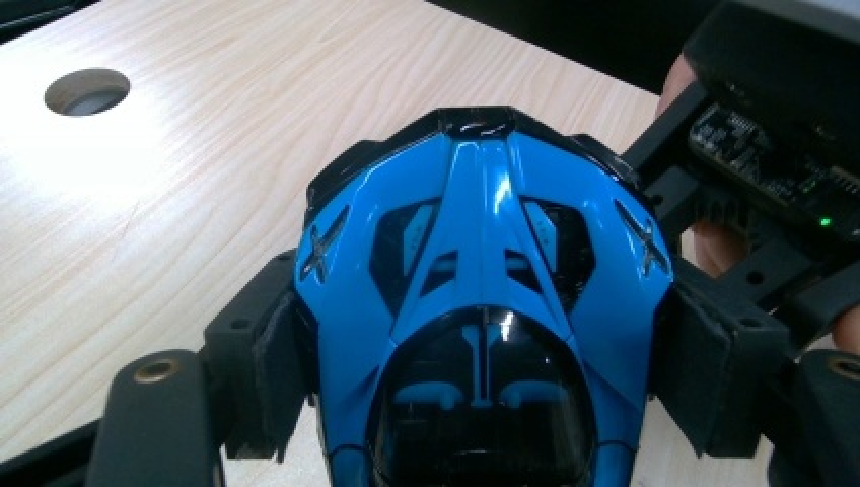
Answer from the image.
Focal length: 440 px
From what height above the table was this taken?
approx. 21.1 centimeters
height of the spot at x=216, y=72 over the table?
approx. 0.0 centimeters
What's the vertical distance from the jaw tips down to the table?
approx. 11.4 centimeters
